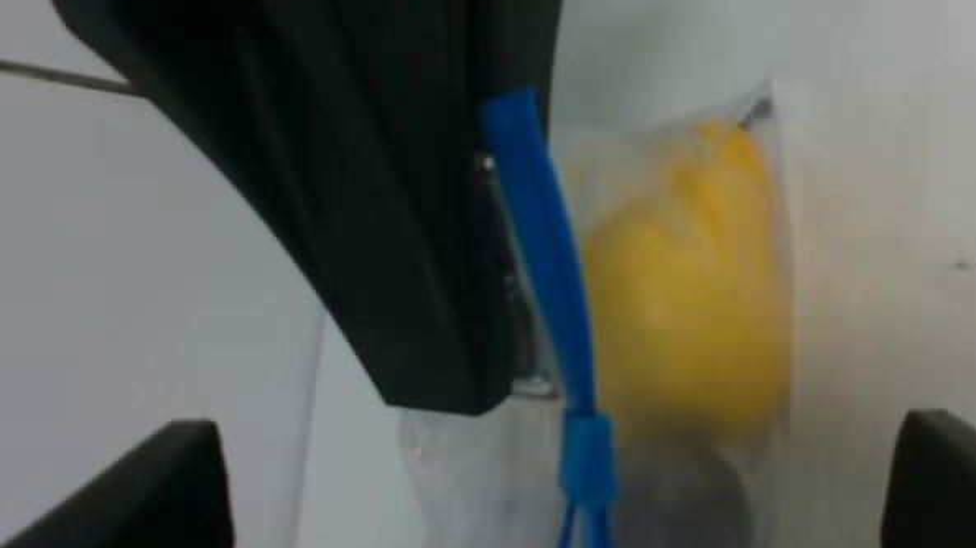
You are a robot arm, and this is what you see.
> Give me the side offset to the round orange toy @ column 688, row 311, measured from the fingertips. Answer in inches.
1.2 inches right
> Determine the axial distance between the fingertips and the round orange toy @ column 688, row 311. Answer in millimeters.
85 millimeters
